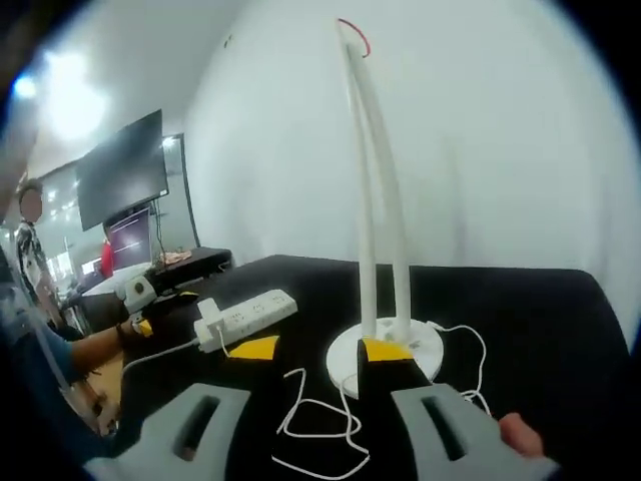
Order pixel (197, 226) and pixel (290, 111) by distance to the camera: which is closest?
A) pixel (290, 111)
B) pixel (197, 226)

A

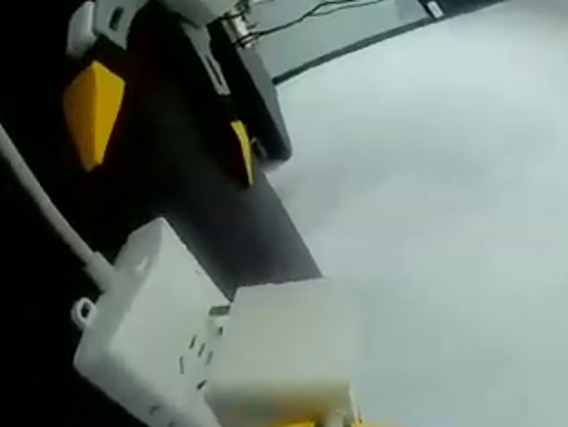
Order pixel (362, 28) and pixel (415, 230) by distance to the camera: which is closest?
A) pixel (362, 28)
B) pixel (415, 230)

B

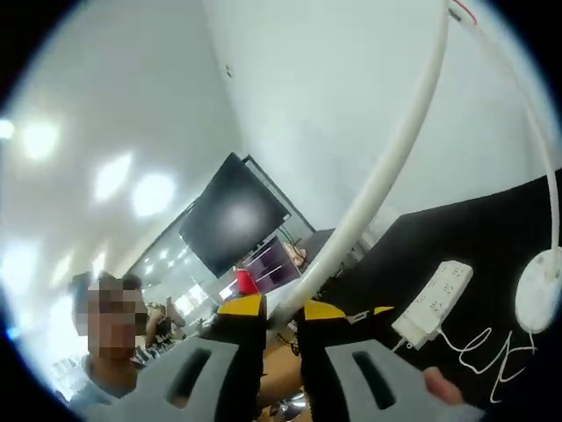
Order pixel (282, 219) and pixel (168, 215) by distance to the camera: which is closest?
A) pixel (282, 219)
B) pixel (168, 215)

A

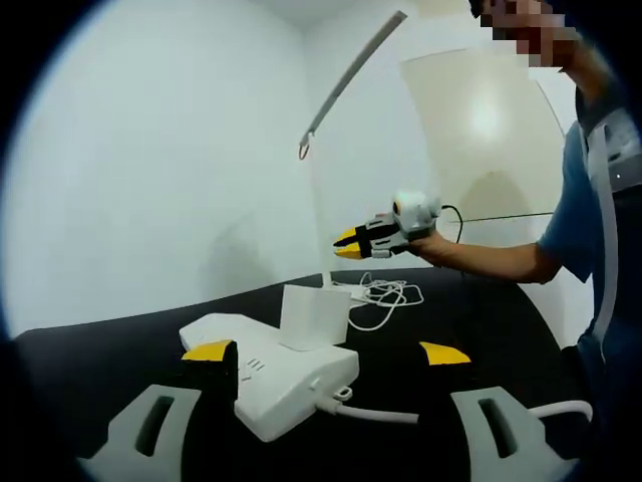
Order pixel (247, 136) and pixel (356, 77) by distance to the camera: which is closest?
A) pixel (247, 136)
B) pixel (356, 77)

A

